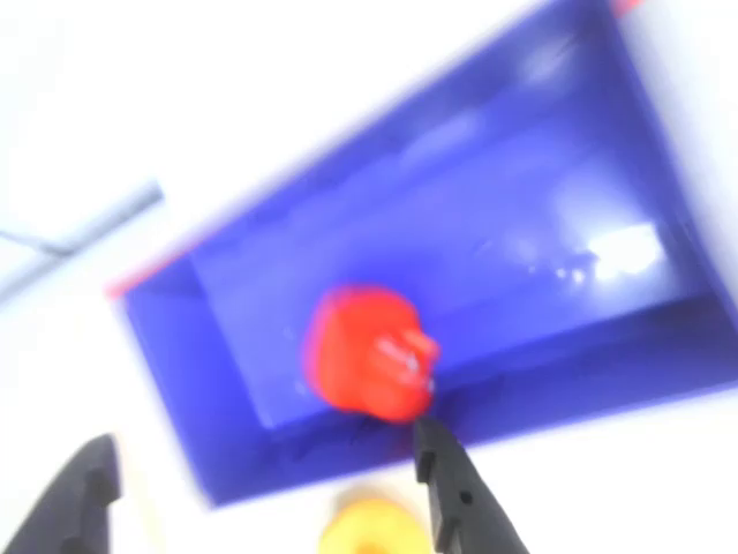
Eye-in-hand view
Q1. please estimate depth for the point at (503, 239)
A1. Around 189 millimeters

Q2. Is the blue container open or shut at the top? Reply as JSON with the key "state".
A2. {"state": "open"}

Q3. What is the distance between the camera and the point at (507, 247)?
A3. Around 188 millimeters

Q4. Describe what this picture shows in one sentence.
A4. A blurry view from a gripper shows a blue rectangular container with a rounded red object inside it, on a white surface, with a yellow object just outside and dark gripper fingers at the bottom edge.

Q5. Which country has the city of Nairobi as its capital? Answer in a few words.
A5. Kenya

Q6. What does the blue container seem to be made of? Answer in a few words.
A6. Shiny plastic, it seems

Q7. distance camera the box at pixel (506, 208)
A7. Around 189 millimeters

